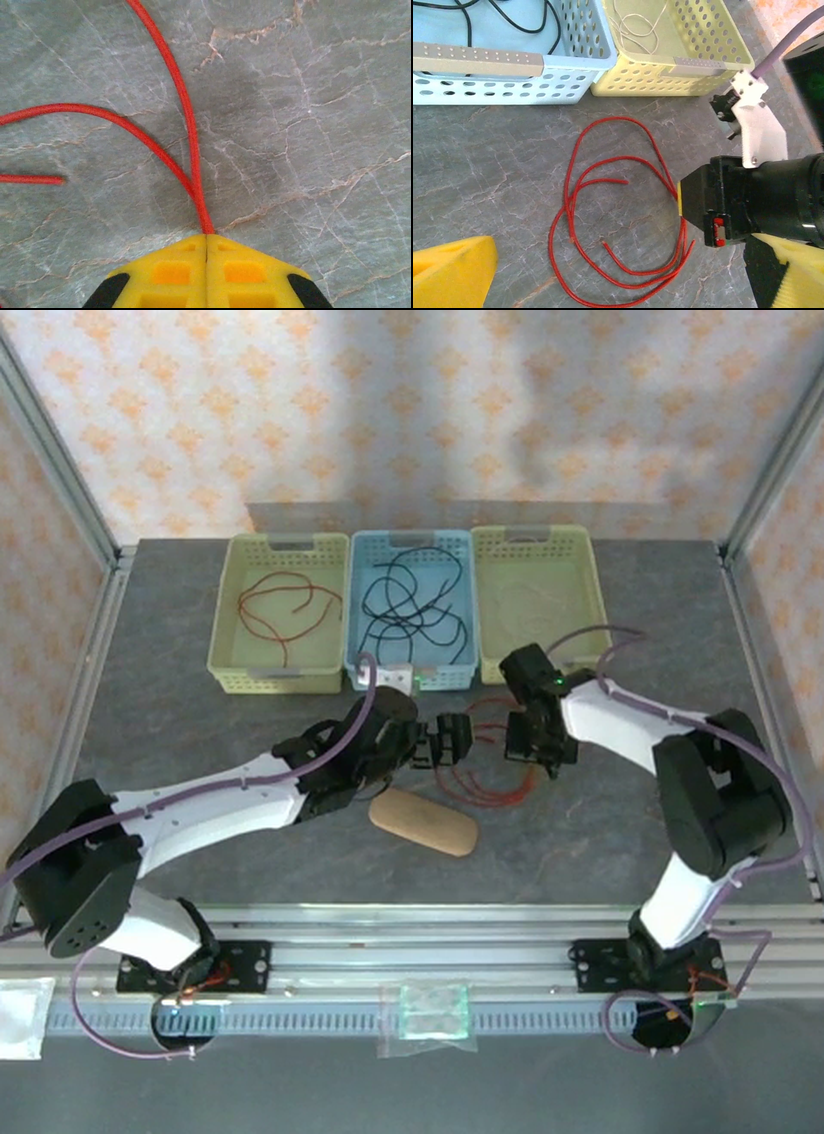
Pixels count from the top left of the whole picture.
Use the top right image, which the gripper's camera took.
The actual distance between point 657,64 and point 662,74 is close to 27 mm.
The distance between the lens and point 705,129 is 365 mm.
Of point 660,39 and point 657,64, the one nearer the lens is point 657,64.
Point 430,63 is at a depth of 149 mm.
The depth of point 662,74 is 264 mm.
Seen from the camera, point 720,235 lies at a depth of 181 mm.
